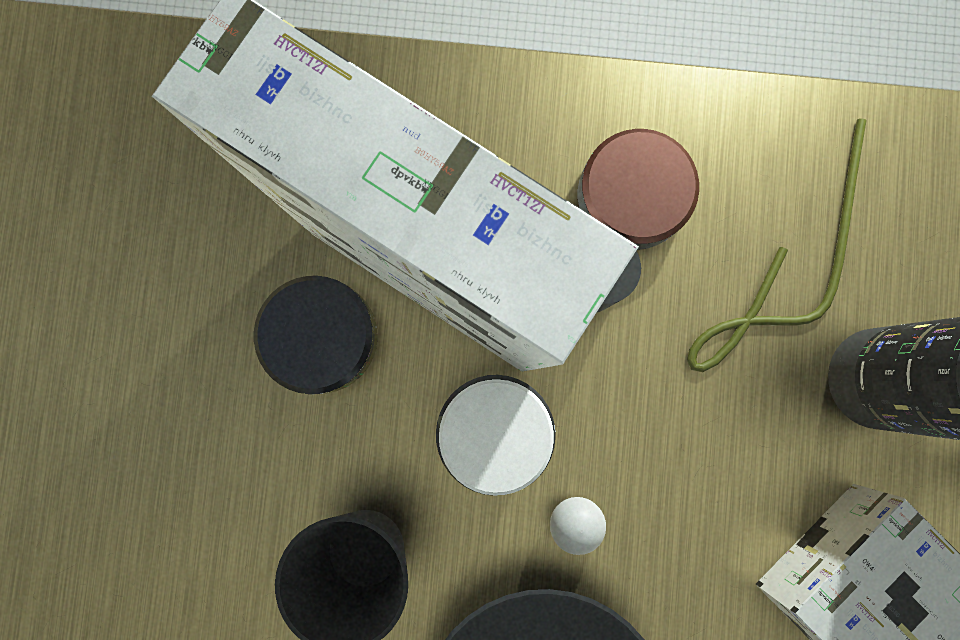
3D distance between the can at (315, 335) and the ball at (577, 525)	23 cm
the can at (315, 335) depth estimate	52 cm
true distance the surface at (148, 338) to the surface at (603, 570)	38 cm
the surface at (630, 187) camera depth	53 cm
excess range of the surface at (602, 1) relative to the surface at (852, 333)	75 cm
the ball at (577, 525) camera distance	51 cm
